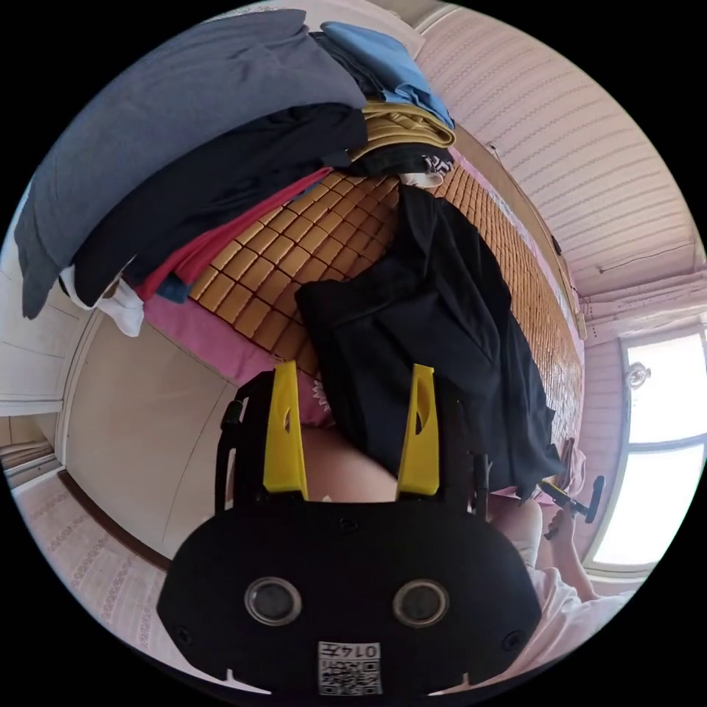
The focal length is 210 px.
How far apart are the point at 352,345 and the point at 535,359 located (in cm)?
66.2

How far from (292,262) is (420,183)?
0.345 metres

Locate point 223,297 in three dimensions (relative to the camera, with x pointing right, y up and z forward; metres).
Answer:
(-0.151, 0.073, 0.201)

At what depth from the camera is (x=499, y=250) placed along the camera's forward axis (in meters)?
0.490

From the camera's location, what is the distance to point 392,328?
0.227 metres

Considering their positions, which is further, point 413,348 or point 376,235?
point 376,235

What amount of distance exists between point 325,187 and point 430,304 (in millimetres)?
257

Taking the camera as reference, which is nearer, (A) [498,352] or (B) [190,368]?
(A) [498,352]

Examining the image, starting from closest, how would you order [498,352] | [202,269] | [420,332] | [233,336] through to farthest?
[202,269]
[233,336]
[420,332]
[498,352]

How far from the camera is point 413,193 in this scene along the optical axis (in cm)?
26.6

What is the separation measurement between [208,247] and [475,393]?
41.0 centimetres

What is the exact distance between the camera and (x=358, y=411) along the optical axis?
0.203m

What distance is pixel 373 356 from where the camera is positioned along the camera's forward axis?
0.210 meters

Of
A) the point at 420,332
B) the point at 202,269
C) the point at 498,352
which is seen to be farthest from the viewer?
the point at 498,352

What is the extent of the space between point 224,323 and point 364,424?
18.9 cm

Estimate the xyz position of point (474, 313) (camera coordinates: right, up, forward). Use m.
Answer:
(0.203, 0.083, 0.318)

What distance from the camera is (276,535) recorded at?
41 mm

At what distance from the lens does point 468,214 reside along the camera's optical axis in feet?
1.435

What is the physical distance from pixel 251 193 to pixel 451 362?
0.317 metres

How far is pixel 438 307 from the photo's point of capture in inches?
11.28

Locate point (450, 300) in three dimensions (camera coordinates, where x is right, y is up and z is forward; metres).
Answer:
(0.145, 0.095, 0.294)

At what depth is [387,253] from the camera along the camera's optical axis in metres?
0.276
